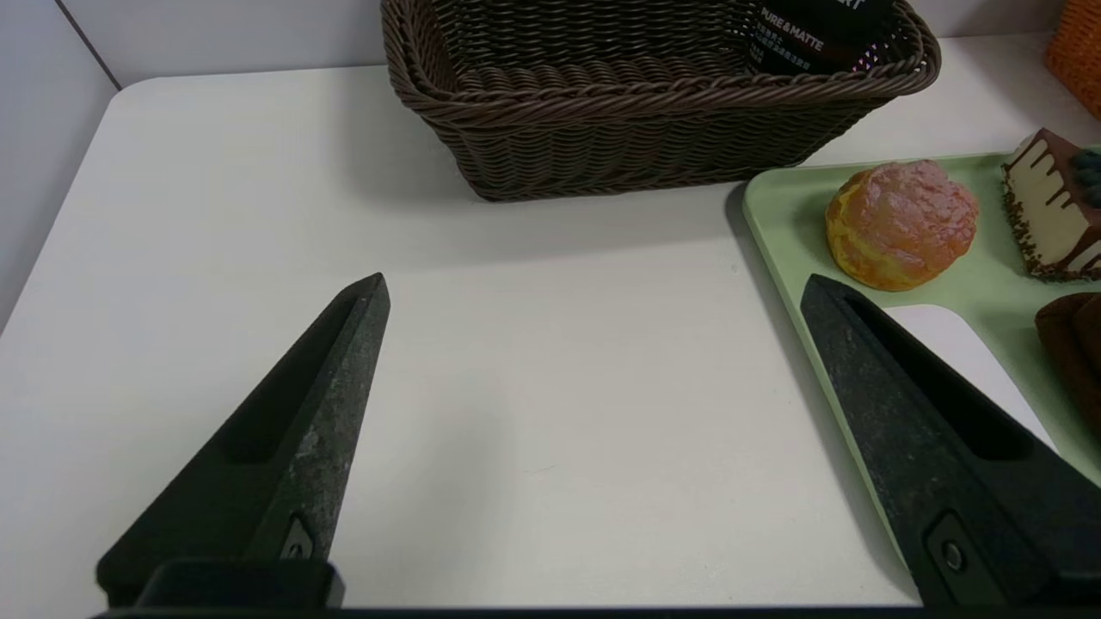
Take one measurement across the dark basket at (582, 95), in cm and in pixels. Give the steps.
Actual size ~ 25.1 cm
Edge pixels: (402, 100), (889, 100)
Apparent size = 889 - 402 = 487 px
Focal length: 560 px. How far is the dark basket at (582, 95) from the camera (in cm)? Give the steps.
Depth = focal length * actual size / apparent size = 560 * 25.1 / 487 = 28.9 cm
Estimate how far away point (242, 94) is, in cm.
41.1
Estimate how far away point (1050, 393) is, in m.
0.290
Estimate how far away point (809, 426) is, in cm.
27.7
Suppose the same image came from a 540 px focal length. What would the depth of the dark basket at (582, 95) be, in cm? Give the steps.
Depth = focal length * actual size / apparent size = 540 * 25.1 / 487 = 27.8 cm
